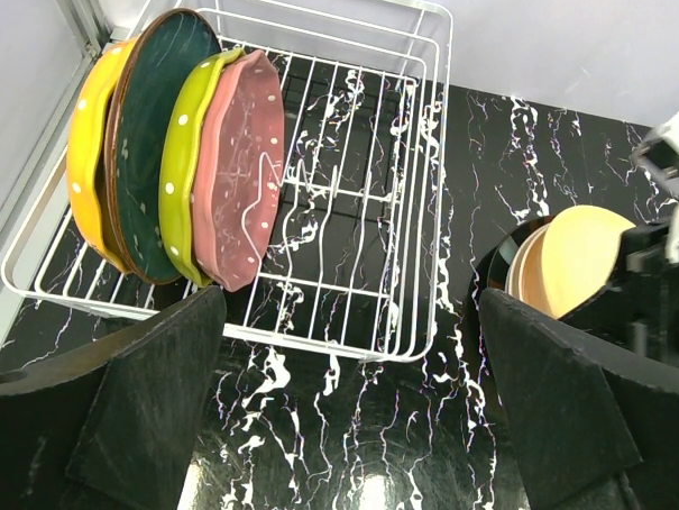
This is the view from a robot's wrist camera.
Measured from the fingertips, the yellow plate located at (85, 178) is 220 millimeters away.
Measured from the fingertips, the pink plate located at (236, 189) is 221 millimeters away.
Measured from the fingertips, the dark green plate located at (177, 41) is 262 millimeters away.
Measured from the fingertips, the rack located at (342, 285) is 304 millimeters away.
